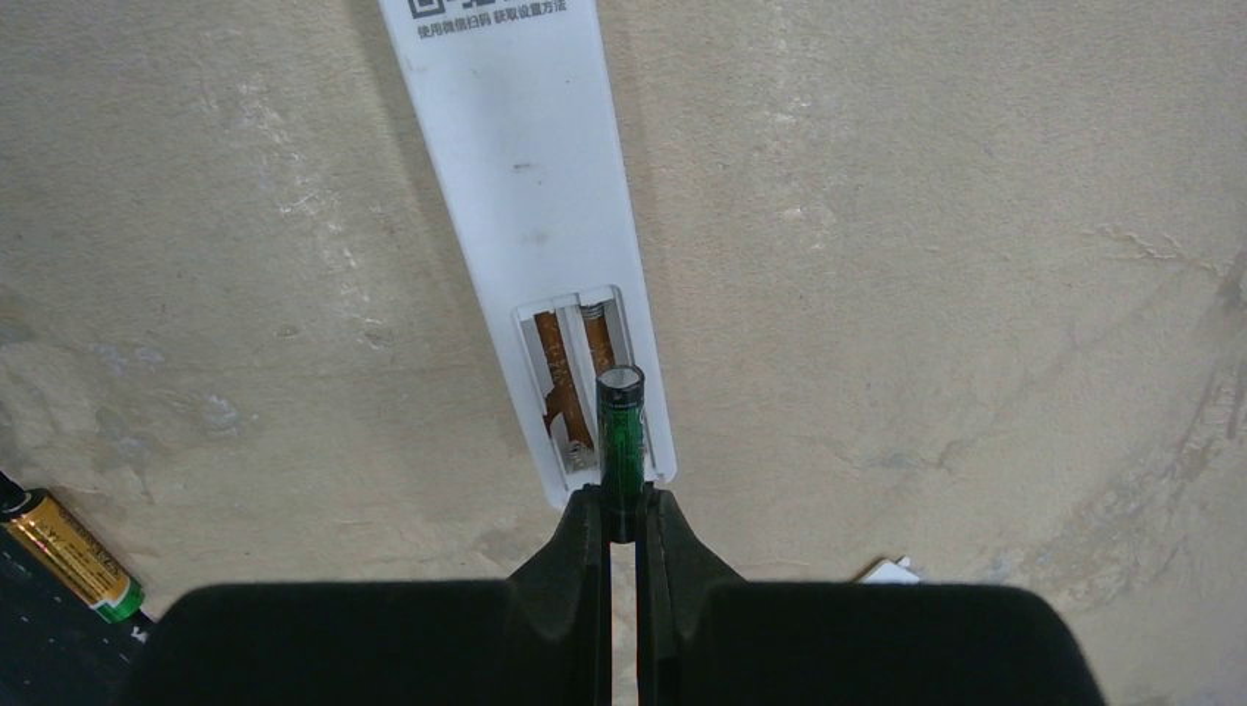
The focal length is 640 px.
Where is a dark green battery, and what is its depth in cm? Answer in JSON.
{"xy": [621, 434], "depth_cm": 13.0}
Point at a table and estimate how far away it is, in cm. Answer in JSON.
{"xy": [956, 219], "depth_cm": 16.8}
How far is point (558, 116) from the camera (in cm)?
11.5
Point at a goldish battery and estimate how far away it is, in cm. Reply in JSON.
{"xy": [71, 553], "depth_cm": 16.1}
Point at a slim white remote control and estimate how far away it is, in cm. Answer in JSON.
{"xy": [522, 190], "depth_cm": 12.1}
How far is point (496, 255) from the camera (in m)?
0.127
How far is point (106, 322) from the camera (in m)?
0.140
